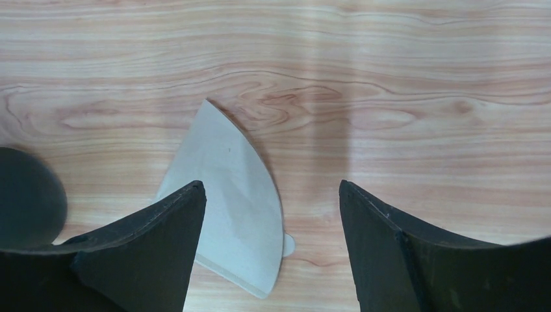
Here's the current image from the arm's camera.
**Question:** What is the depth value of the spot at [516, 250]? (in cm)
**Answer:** 4.1 centimetres.

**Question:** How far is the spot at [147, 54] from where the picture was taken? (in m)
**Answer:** 0.193 metres.

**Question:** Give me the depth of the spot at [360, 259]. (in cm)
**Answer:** 11.1 centimetres.

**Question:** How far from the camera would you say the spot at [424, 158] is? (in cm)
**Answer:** 19.2 centimetres.

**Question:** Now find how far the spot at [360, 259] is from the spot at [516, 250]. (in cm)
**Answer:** 7.5 centimetres.

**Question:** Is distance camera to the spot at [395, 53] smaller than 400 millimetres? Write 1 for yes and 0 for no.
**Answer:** 1

